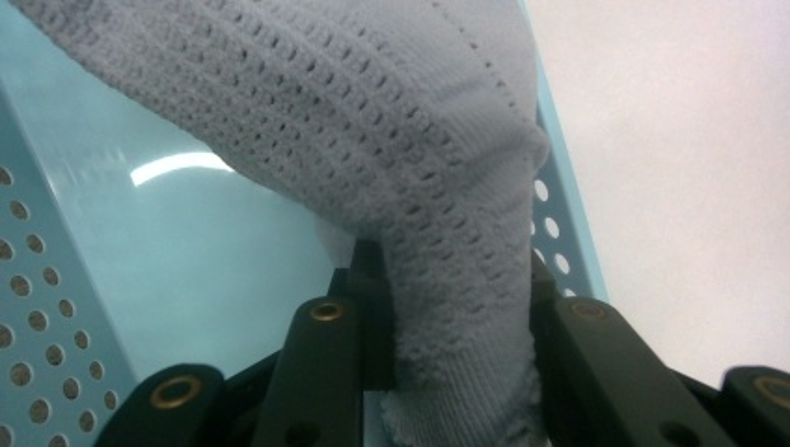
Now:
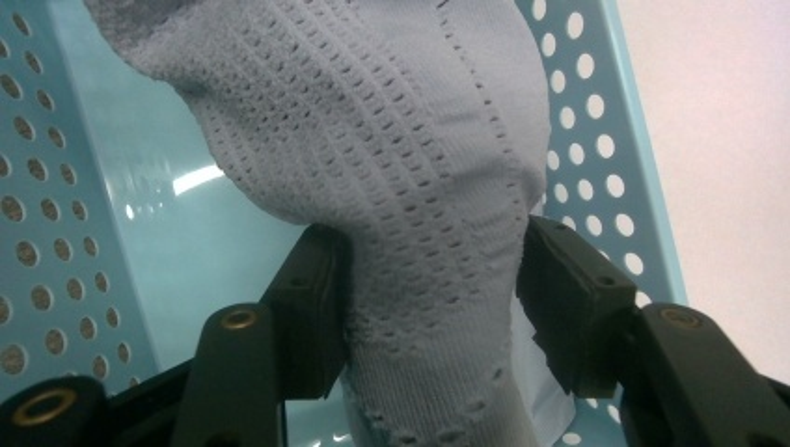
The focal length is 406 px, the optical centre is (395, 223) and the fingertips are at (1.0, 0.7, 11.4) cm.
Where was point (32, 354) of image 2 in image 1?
out of view
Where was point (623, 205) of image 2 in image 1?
[549, 210]
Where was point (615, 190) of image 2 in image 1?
[542, 195]
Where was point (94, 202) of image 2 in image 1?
[38, 199]
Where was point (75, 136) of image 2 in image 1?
[7, 136]
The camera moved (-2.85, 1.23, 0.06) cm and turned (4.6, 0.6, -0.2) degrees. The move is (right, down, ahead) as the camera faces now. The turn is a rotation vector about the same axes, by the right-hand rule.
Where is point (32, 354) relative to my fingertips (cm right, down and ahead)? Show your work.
Same point in image 1: out of view, so can't triangulate
Depth by eye ≈ 12.0 cm
Right of the camera = (x - centre x) × depth / focal length = (32 - 395) × 12.0 / 406 = -10.7 cm
Down from the camera = (y - centre y) × depth / focal length = (354 - 223) × 12.0 / 406 = 3.9 cm
From the fingertips = (right, down, depth) - fingertips = (-10.7, 3.9, 12.0) - (1.0, 0.7, 11.4) = (-11.7, 3.2, 0.6) cm
Would the fingertips close on that exact spot? no
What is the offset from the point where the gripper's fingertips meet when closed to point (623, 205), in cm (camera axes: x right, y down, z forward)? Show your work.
Same point in image 1: (549, 210)
Lens distortion: small
Without the rotation = (549, 210) rotated by (-4.6, -0.6, 0.2) degrees = (544, 243)
Shift in x = 544 - 623 = -79 px
Pixels from centre = 544 - 395 = 149 px
Depth = (focal length × move right - pixels from centre × move ahead) / shift = (406 × (-2.85) - 149 × 0.06) / (-79) = (-1157.1 - 8.94) / (-79) = -1166.04 / (-79) = 14.8 cm
Right of the camera = (x - centre x) × depth / focal length = (623 - 395) × 14.8 / 406 = 8.3 cm
Down from the camera = (y - centre y) × depth / focal length = (205 - 223) × 14.8 / 406 = -0.7 cm
From the fingertips = (right, down, depth) - fingertips = (8.3, -0.7, 14.8) - (1.0, 0.7, 11.4) = (7.3, -1.4, 3.4) cm
Would the fingertips close on that exact spot? no
